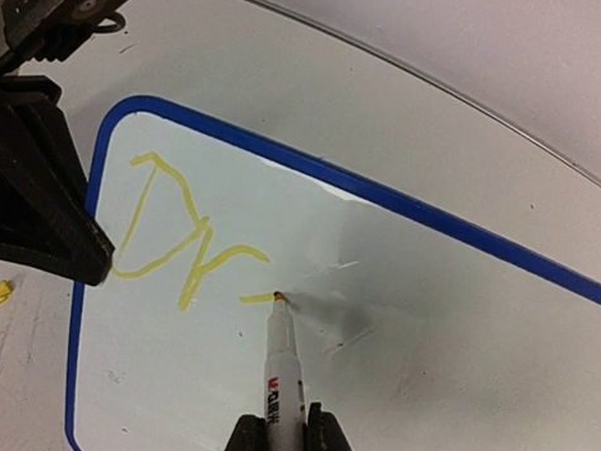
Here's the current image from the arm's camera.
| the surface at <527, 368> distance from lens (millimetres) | 134 |
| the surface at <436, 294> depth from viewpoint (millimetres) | 134 |
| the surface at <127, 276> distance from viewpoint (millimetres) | 163 |
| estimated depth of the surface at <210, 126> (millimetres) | 138 |
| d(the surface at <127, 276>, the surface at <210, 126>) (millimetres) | 70 |
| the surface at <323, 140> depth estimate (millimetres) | 422 |
